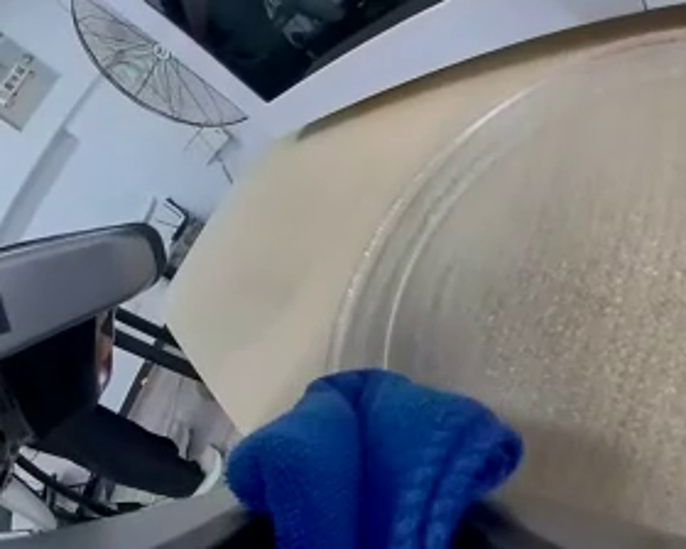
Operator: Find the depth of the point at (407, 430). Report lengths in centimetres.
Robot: Around 8.6 centimeters
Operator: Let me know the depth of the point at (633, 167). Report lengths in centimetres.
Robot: Around 11.2 centimeters
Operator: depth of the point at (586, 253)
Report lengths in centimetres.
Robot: Around 11.1 centimeters
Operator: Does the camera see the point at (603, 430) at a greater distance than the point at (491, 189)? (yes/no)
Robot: No
